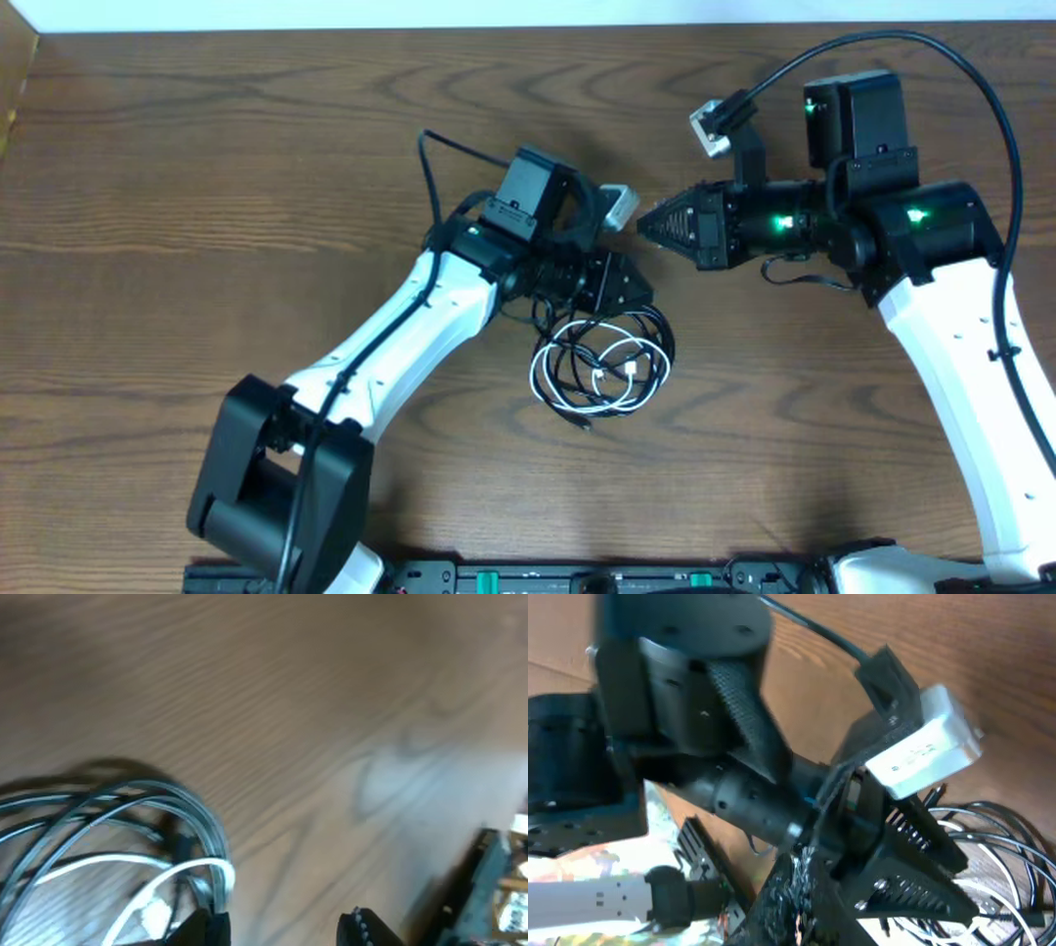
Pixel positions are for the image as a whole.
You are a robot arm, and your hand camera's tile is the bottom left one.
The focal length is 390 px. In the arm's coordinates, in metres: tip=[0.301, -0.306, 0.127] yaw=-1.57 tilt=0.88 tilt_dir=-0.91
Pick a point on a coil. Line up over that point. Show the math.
Coil: at (54, 872)
Going straight down, the gripper lands at: (96, 866)
Gap right in the image ≈ -0.019 m
Gap up in the image ≈ -0.001 m
Image right, in the arm's axes = (cos(yaw), sin(yaw)) = (cos(-1.57), sin(-1.57)) = (0.001, -1.000)
Image up, in the arm's axes = (-sin(yaw), cos(yaw)) = (1.000, 0.001)
Move = gap right × image right + gap up × image up = -0.019 × (0.001, -1.000) + (-0.001) × (1.000, 0.001) = (-0.001, 0.019) m
Goal = tip + move = (0.301, -0.306) + (-0.001, 0.019) = (0.300, -0.287) m
Length of the move = √((-0.001)² + 0.019²) = 0.019 m
Lined up to begin with (within 0.02 m)? 0.019 < 0.02, so yes
